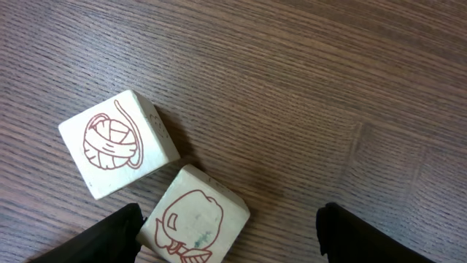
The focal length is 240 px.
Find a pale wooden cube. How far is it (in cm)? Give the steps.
Location: (119, 142)
Edge pixels: (99, 104), (137, 179)
Size in the image = √((137 − 99)² + (179 − 104)²) = 84 px
Actual size ≈ 3.0 cm
Distance = focal length × actual size ÷ size in the image = 240 × 3.0 ÷ 84 = 8.6 cm
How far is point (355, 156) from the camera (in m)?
0.120
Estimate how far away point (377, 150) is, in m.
0.121
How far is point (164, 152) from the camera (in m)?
0.087
